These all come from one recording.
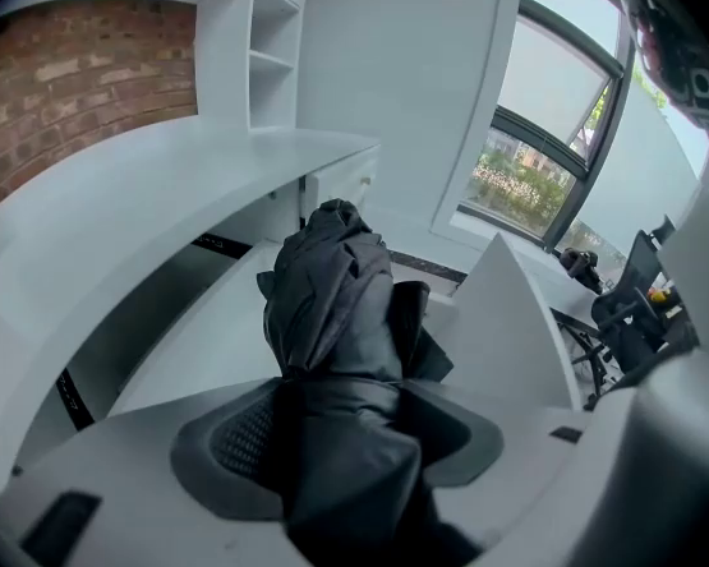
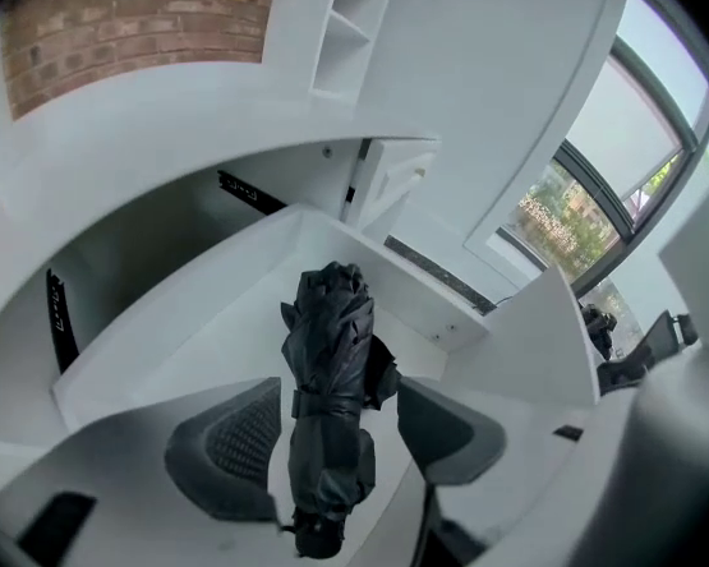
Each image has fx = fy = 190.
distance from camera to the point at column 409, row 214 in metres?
about 1.110 metres
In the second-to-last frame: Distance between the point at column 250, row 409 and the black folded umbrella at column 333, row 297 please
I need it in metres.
about 0.063 metres
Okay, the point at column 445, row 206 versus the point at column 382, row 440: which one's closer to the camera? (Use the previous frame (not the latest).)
the point at column 382, row 440
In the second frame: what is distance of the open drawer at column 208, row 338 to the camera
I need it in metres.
about 0.182 metres
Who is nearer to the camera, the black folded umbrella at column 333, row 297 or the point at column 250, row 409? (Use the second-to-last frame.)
the point at column 250, row 409
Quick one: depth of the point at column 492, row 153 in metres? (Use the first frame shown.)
about 1.034 metres
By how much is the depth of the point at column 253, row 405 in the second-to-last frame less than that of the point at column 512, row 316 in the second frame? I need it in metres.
0.119 metres
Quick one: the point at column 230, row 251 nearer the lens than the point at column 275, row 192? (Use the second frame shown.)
yep
